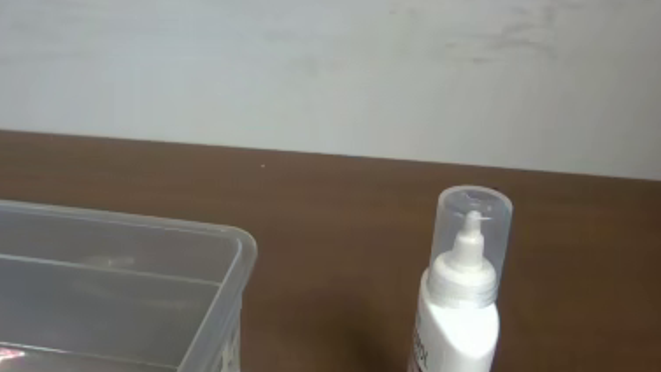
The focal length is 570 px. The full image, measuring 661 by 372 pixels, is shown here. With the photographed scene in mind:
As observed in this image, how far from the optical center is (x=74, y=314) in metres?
0.320

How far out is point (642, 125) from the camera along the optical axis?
1.943ft

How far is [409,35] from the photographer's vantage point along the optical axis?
57.5cm

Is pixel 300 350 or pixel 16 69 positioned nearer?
pixel 300 350

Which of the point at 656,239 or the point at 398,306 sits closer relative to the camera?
the point at 398,306

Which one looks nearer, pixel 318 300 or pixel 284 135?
pixel 318 300

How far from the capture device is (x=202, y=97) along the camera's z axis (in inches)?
24.58

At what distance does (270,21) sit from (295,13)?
0.088 ft

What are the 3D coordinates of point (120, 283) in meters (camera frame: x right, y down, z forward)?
(-0.114, 0.053, 0.306)

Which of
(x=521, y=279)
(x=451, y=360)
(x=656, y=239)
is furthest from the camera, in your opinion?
(x=656, y=239)

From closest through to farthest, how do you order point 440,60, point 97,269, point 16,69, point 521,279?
point 97,269, point 521,279, point 440,60, point 16,69

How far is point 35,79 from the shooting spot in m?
0.634

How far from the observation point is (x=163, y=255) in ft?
0.962

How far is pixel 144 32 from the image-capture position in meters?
0.599

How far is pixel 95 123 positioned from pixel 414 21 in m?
0.372

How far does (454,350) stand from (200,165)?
420mm

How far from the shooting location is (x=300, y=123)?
24.70 inches

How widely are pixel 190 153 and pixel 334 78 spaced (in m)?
0.176

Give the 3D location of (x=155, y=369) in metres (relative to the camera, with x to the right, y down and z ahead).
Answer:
(-0.103, 0.108, 0.329)

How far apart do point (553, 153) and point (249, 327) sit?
15.86 inches

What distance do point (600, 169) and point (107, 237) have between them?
0.524 m

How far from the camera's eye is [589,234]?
50.3cm

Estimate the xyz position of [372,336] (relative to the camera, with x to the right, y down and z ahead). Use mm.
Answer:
(27, 98, 366)
